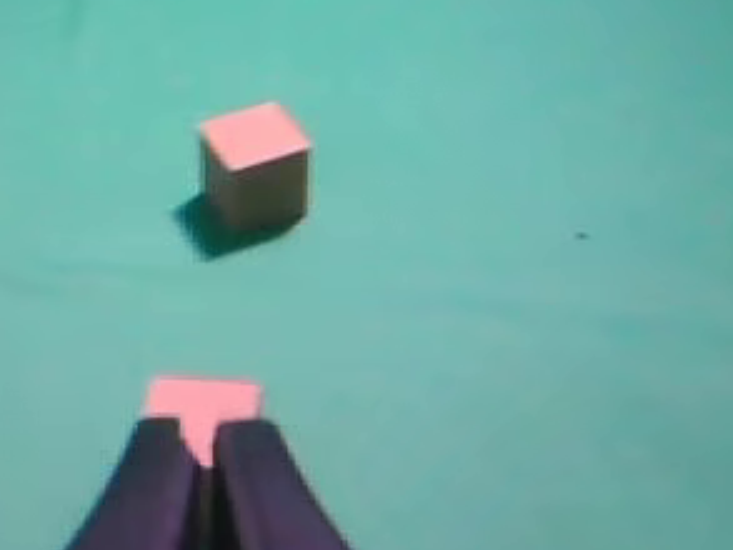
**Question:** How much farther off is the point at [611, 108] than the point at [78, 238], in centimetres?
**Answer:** It's 7.2cm farther away.

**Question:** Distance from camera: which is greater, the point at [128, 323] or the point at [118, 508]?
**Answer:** The farther one is the point at [128, 323].

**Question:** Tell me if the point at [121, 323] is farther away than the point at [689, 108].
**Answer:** no

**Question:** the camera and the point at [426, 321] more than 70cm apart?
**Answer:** no

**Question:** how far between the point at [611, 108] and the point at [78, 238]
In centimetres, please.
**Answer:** Estimated: 21.3cm.

